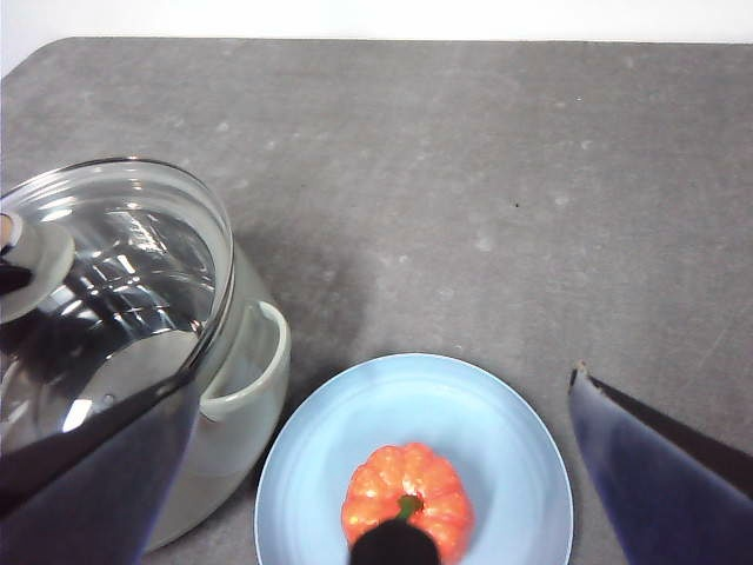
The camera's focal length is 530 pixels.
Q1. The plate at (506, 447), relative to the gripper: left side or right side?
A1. right

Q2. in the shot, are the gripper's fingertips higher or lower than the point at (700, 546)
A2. Higher

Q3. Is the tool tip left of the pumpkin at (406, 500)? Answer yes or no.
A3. Yes

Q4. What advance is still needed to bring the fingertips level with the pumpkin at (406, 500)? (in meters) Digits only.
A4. 0.119

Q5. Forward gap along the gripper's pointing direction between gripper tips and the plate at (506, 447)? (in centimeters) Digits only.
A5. 18.1

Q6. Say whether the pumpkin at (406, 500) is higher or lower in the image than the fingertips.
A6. Lower

